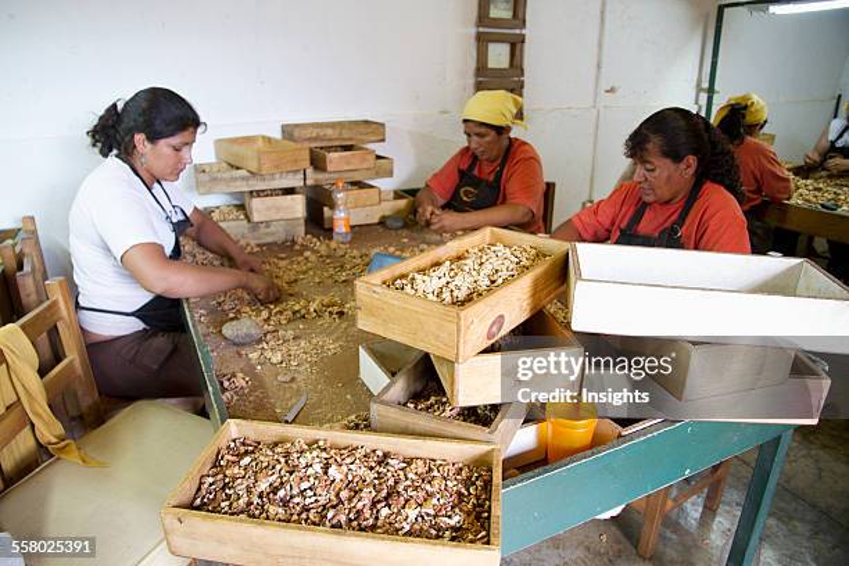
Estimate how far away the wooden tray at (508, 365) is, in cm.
131.2
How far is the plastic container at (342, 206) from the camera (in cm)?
311.3
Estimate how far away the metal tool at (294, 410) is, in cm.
158.7
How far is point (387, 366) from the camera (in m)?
1.662
